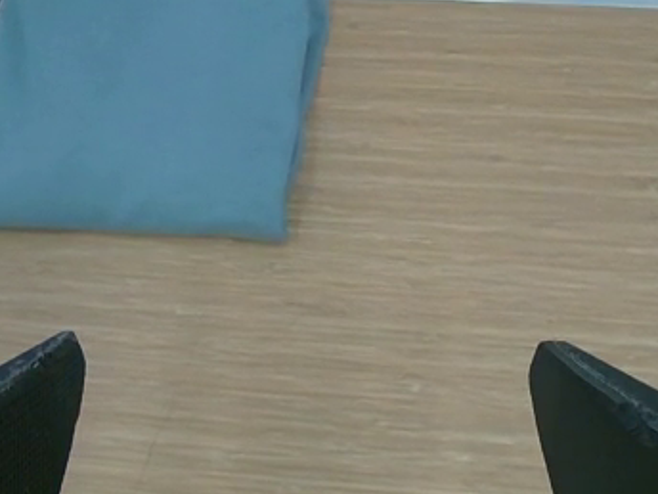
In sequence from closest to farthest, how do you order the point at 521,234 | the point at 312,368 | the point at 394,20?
the point at 312,368 → the point at 521,234 → the point at 394,20

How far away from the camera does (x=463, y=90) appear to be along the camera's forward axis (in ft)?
1.831

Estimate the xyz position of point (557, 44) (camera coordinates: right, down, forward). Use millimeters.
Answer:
(174, -154, 573)

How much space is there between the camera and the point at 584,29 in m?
0.579

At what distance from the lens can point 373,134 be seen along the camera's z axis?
54.5cm

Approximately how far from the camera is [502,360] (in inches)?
18.10

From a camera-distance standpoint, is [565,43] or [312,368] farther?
[565,43]

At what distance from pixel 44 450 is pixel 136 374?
353mm

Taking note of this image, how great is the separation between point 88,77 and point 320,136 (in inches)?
6.79

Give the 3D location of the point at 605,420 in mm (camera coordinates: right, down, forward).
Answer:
(42, 26, 113)

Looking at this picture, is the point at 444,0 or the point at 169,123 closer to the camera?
the point at 169,123

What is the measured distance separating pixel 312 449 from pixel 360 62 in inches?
11.62

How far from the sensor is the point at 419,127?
1.787 ft

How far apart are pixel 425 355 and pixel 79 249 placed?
245 mm

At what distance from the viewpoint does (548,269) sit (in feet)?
1.595

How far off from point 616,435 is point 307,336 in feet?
1.218

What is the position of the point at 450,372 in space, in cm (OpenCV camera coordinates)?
(7.4, 7.7, 45.9)

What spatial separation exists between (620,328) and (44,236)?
1.272 ft

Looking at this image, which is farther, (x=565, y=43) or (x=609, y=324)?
(x=565, y=43)

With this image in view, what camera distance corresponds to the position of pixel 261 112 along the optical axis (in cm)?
51.6

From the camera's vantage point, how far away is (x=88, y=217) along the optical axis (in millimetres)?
501

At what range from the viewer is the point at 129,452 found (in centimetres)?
44.7

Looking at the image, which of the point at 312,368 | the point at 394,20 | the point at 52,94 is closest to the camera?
the point at 312,368
